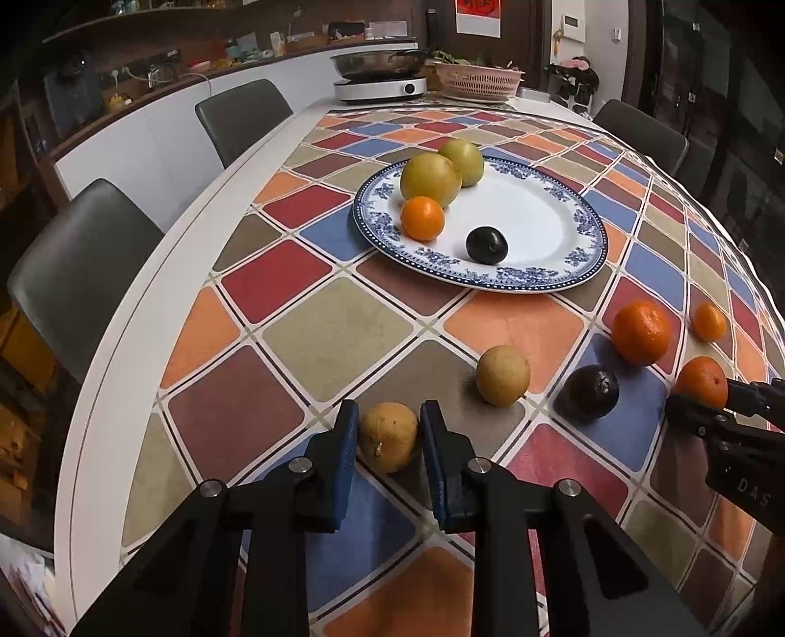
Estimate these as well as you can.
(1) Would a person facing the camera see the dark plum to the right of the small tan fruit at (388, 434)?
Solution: no
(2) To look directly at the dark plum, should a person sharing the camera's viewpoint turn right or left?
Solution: right
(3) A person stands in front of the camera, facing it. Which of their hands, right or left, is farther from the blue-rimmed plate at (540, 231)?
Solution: right
